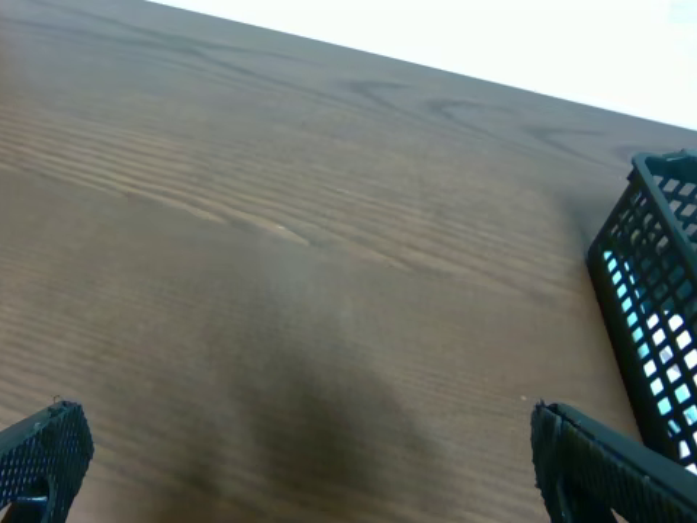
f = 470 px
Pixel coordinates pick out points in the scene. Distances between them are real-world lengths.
| the point at (58, 491) / the point at (96, 61) distance | 47.9 cm |
| the point at (559, 26) range from camera | 54.3 cm |
| depth to the point at (125, 270) | 28.6 cm |
| estimated depth of the point at (58, 491) | 8.1 cm |
